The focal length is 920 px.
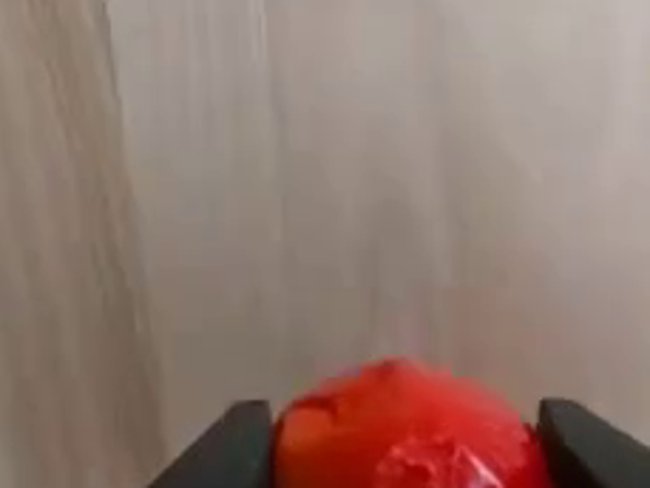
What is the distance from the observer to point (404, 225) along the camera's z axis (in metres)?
0.130

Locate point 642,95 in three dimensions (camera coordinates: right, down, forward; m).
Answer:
(0.043, -0.020, 0.126)

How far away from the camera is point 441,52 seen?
12.8 centimetres

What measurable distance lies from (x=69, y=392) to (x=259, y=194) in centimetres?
4.1

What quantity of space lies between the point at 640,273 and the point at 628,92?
2.5cm

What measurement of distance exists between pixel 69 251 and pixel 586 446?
78mm

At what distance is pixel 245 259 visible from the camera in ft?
0.431

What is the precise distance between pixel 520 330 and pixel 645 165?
0.028 meters

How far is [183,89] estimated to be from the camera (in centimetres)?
13.1

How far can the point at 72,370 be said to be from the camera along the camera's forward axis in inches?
5.29

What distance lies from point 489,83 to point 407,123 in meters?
0.012

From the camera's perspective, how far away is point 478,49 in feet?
0.419

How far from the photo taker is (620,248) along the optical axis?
128 millimetres

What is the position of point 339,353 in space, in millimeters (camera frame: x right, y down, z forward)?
(2, 16, 131)

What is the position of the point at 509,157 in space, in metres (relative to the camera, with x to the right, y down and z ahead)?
(0.025, -0.012, 0.128)

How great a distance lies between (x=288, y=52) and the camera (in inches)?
5.10

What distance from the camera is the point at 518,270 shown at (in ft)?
0.423

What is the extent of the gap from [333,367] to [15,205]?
2.03 inches
